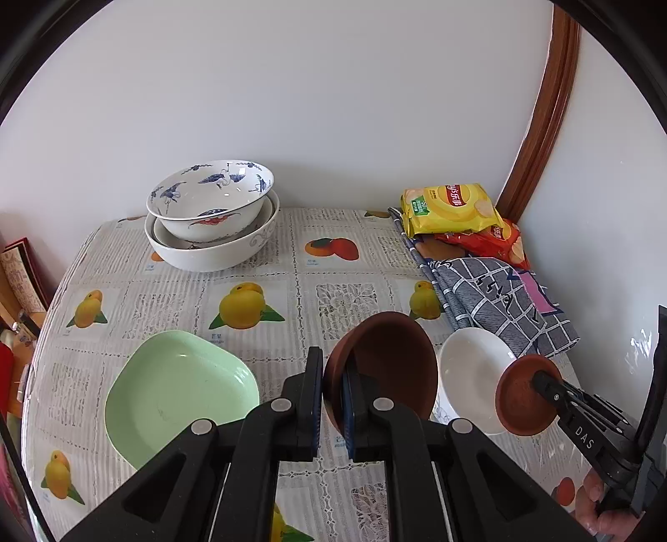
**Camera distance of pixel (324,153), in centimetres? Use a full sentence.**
Pixel (324,153) has a depth from the camera of 41.1 centimeters.

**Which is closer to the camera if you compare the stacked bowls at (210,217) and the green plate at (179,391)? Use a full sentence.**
Comparing how far the stacked bowls at (210,217) and the green plate at (179,391) are from the camera, the nearer is the green plate.

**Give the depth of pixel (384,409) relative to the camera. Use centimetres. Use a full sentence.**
Looking through the camera, pixel (384,409) is about 7.5 centimeters away.

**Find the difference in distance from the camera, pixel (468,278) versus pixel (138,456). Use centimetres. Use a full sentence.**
From the camera, pixel (468,278) is more distant than pixel (138,456) by 19.3 centimeters.

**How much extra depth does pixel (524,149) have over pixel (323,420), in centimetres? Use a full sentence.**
The extra depth of pixel (524,149) over pixel (323,420) is 19.8 centimeters.

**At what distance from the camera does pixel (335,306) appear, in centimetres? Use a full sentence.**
Judging by eye, pixel (335,306) is 32.1 centimeters from the camera.

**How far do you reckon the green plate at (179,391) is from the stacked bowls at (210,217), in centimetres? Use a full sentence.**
The distance from the green plate at (179,391) to the stacked bowls at (210,217) is 18.6 centimeters.

